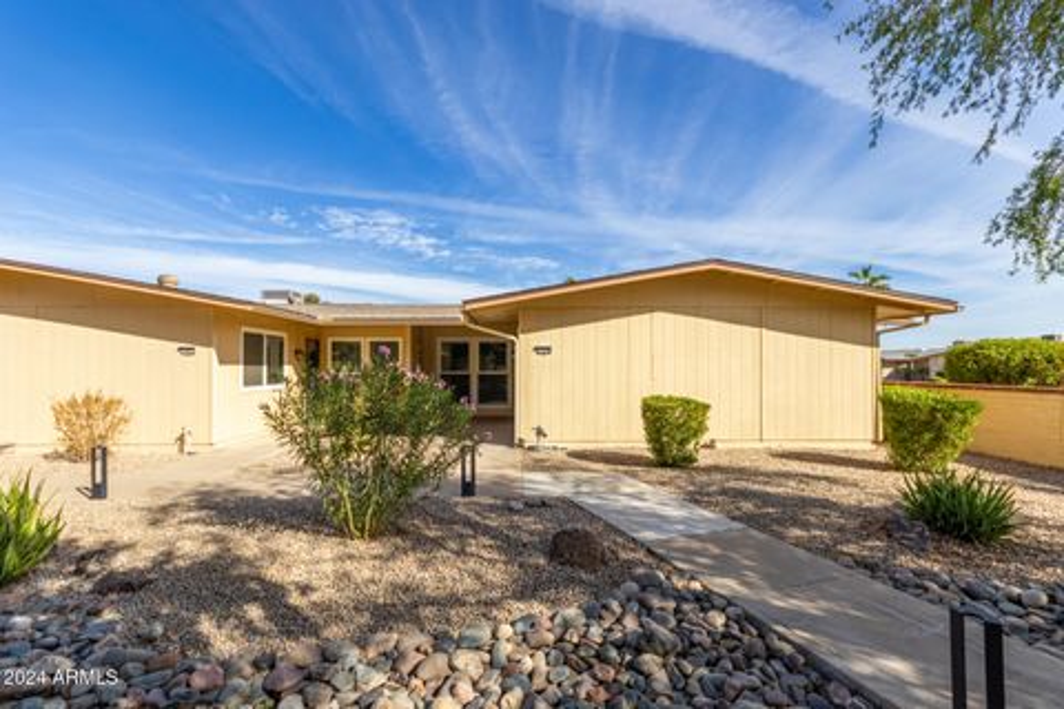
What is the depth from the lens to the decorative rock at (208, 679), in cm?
248.7
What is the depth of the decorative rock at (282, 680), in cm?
249.6
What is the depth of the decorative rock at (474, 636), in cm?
282.2
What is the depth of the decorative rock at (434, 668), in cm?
260.0
